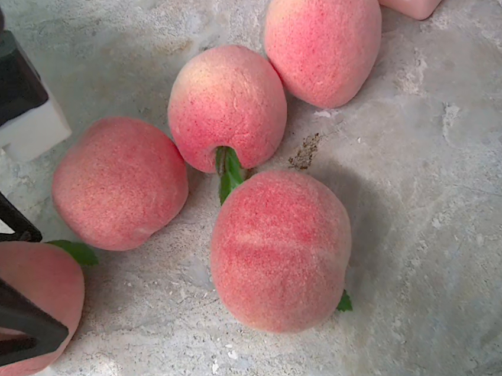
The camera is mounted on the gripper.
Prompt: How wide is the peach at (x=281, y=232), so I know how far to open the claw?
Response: 6.7 cm

